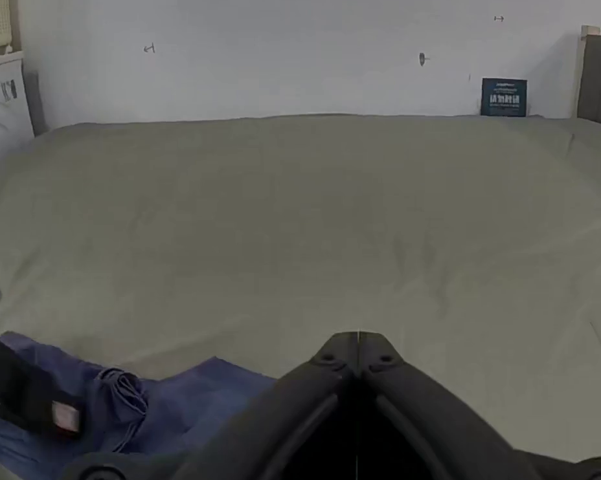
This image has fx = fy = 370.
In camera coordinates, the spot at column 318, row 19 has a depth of 106 cm.
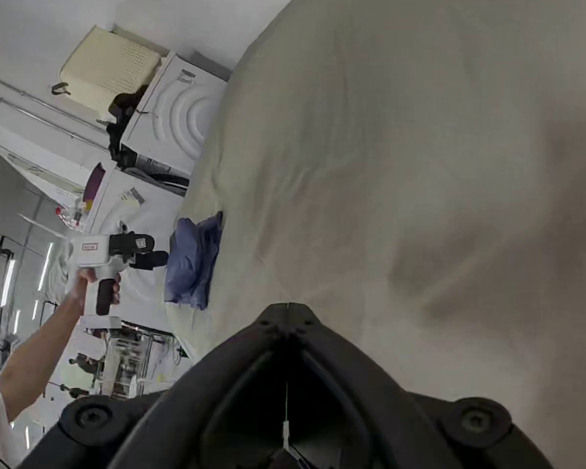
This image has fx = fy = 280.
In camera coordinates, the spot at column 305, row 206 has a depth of 28 cm.
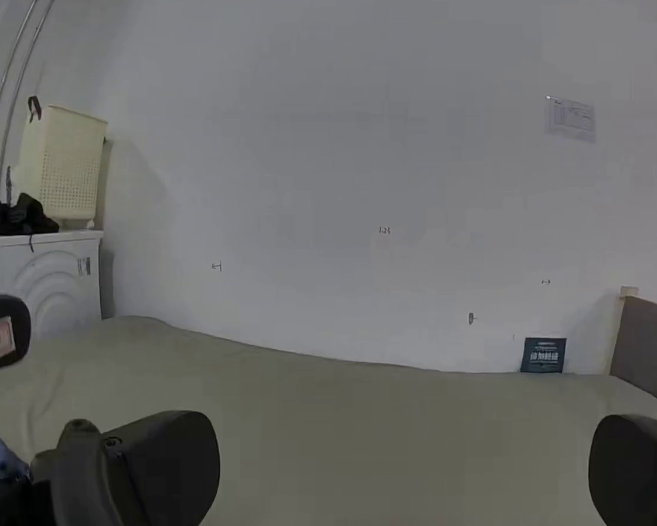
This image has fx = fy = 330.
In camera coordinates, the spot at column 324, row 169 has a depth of 118 cm.
